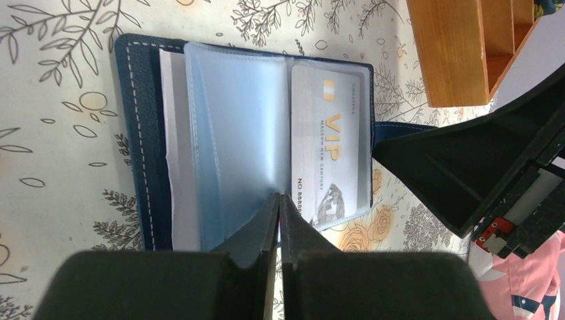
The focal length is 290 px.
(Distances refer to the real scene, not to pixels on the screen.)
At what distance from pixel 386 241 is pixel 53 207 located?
22.6cm

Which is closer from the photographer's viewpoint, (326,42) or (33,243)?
(33,243)

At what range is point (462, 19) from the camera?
212mm

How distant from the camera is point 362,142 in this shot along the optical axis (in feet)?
0.600

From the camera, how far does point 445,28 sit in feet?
0.735

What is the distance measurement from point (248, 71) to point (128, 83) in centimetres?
4.9

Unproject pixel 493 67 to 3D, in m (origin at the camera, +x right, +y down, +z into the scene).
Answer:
(0.200, -0.091, 0.270)

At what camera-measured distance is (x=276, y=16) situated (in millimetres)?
147

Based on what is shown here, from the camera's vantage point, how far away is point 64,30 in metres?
0.092

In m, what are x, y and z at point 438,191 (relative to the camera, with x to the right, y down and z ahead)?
(0.093, 0.017, 0.171)

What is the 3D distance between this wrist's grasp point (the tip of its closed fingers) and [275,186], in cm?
1.0

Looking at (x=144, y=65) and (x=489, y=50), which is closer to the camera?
(x=144, y=65)

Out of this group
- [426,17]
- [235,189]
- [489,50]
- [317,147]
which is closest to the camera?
[235,189]

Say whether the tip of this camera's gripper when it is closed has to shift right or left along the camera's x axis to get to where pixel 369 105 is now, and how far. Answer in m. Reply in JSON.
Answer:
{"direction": "right", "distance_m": 0.058}

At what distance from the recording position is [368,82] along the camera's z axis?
184mm

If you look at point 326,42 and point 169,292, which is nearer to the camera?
point 169,292

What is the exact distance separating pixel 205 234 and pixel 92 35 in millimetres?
84

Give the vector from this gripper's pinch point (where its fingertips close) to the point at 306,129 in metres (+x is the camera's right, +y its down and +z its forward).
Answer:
(0.014, -0.037, 0.002)

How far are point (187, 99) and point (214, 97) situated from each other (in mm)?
11

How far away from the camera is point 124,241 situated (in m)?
0.109

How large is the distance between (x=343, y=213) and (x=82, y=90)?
0.147 metres

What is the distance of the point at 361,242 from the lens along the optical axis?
21.7 centimetres

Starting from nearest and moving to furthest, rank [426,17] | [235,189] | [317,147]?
[235,189] → [317,147] → [426,17]

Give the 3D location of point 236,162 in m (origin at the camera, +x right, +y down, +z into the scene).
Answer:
(-0.021, 0.000, 0.127)

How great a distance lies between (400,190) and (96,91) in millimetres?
231

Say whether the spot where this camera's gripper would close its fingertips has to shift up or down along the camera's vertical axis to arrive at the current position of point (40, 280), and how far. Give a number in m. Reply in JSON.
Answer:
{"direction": "down", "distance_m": 0.020}

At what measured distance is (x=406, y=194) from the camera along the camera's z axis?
0.259 meters
